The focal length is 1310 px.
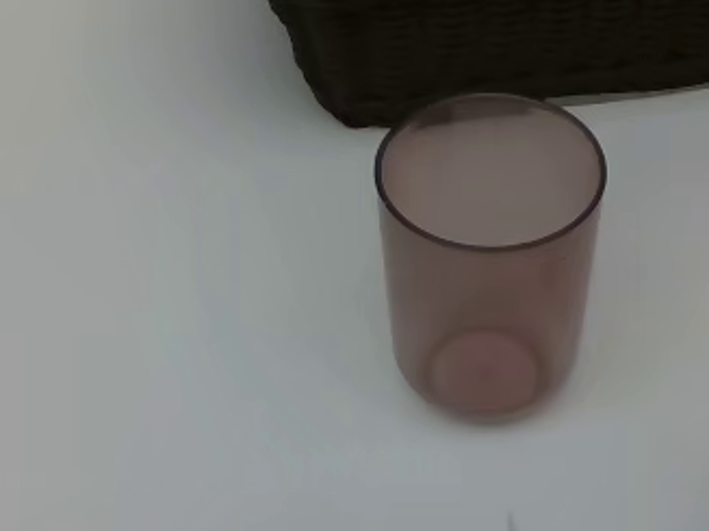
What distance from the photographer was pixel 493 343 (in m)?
0.412

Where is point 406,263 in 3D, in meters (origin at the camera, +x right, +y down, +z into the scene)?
(0.016, -0.001, 0.401)

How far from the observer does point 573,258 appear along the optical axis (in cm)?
38.8

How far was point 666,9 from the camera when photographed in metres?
0.516

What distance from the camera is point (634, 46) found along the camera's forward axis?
0.533m

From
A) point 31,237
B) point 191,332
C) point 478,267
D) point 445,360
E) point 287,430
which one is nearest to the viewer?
point 478,267

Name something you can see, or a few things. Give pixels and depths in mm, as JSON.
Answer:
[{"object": "pinkish cup", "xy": [491, 263], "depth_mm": 377}]

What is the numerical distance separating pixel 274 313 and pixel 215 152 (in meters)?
0.093

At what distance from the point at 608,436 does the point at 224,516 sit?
0.436ft

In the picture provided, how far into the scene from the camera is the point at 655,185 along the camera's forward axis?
52.7 cm

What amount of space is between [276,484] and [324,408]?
0.034 m

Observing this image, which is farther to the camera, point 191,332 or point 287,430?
point 191,332

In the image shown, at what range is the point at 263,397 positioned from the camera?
46.8cm

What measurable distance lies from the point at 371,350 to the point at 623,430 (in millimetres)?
94

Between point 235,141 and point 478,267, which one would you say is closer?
point 478,267

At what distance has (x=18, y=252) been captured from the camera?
522 millimetres

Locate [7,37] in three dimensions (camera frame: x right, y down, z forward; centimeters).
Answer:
(-15.8, -10.3, 61.1)

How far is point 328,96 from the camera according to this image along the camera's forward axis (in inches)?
21.55
